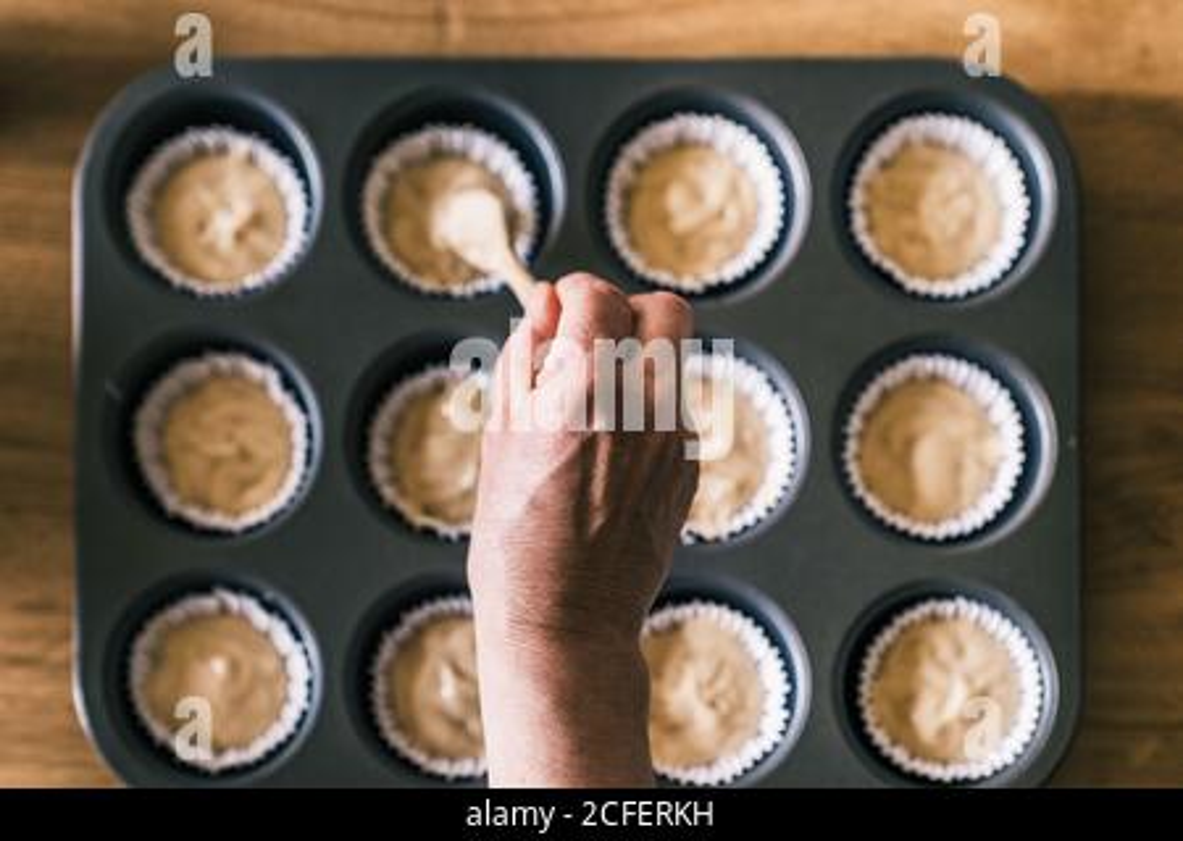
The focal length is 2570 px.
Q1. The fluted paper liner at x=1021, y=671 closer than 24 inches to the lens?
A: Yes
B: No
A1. B

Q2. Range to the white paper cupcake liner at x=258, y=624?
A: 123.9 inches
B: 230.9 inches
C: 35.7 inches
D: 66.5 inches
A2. C

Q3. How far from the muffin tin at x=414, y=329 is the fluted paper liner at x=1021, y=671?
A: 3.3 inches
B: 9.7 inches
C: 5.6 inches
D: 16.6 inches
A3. B

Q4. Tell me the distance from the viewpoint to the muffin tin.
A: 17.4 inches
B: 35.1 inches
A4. B

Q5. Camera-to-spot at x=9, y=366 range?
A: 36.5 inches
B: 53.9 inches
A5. A

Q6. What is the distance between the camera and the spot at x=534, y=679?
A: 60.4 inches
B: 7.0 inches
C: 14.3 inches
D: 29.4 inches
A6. D

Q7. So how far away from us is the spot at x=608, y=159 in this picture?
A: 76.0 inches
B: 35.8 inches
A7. B

